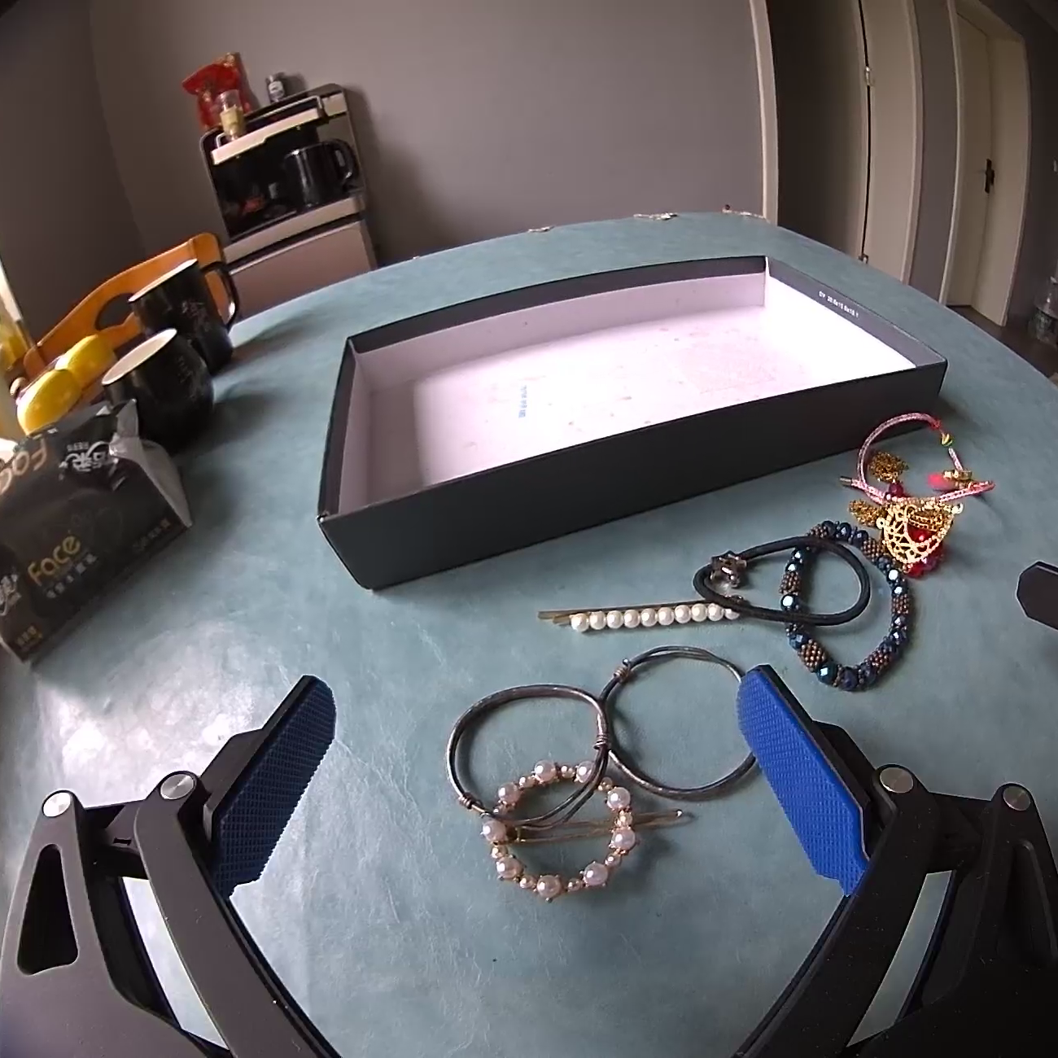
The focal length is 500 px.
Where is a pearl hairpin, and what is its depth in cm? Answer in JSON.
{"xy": [697, 611], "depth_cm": 15.6}
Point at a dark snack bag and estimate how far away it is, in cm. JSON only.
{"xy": [119, 479], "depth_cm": 19.2}
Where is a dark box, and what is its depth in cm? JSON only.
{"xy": [512, 420], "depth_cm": 24.7}
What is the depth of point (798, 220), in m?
1.741
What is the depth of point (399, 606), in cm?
18.0
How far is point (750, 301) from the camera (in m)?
0.313
